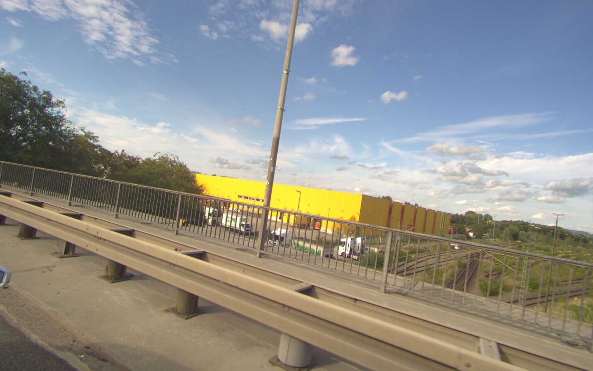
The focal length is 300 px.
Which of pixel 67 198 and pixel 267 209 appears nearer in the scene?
pixel 267 209

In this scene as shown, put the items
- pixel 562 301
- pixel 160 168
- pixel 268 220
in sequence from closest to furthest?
pixel 268 220, pixel 160 168, pixel 562 301

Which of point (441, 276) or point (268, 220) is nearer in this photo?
point (268, 220)

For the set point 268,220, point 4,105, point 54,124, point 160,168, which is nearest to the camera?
point 268,220

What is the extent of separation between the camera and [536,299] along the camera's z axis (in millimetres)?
48253

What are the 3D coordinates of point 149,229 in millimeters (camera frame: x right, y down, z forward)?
(-3623, 839, 7429)

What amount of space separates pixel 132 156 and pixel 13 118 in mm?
15242

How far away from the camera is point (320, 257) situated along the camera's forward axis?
46.2 m

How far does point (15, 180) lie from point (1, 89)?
1952 centimetres

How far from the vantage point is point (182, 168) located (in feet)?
136

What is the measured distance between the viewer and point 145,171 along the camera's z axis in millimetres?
36625

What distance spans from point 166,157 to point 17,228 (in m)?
41.1

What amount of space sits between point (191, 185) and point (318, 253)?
2092 cm

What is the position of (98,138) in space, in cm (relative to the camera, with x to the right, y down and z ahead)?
(-2779, -744, 4262)

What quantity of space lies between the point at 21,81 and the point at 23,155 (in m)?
6.15

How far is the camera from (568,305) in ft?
135

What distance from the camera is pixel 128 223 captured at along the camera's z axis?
7835mm

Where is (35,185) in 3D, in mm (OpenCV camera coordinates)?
(-9309, -274, 10792)

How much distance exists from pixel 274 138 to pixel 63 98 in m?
31.7

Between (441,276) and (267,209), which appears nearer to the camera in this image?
(267,209)

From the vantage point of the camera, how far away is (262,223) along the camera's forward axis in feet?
20.5

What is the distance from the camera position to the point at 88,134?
41.0m

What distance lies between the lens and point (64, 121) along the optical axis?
27.0 m
